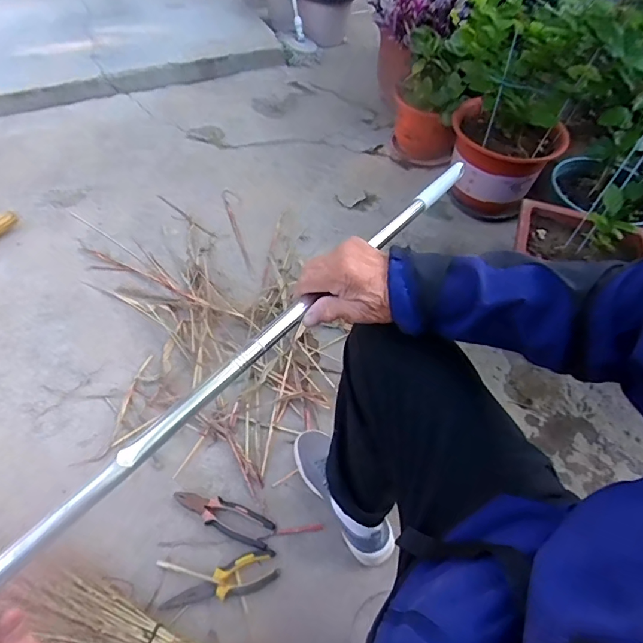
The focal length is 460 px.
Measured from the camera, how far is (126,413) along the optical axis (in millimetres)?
975

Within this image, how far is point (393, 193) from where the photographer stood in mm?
1529

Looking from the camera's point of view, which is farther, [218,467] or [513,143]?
[513,143]

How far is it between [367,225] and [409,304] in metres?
1.01

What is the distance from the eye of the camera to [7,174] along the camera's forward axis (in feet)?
4.84

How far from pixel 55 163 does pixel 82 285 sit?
0.58 meters

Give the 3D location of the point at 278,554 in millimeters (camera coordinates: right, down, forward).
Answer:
(-78, 418, 831)

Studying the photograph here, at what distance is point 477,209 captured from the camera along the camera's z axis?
4.873 feet

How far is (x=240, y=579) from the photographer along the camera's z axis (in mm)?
802

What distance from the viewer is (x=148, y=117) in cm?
174.1

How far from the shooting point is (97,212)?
134.8cm

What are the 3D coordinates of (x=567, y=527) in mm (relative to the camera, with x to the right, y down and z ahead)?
(164, 137, 308)

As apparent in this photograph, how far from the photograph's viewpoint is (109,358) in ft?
3.43

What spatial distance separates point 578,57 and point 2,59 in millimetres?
2013

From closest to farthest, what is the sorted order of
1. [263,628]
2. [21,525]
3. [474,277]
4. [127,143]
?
1. [474,277]
2. [263,628]
3. [21,525]
4. [127,143]

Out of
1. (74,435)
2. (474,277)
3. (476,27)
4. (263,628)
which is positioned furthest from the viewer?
(476,27)

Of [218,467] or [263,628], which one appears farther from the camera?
[218,467]

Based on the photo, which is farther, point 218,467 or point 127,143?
point 127,143

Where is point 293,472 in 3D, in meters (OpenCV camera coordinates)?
(-0.056, 0.299, 0.920)

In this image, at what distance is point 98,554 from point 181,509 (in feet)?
0.53

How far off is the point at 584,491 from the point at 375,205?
96.3 centimetres

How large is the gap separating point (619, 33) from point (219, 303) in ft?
3.82

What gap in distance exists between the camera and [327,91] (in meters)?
2.21
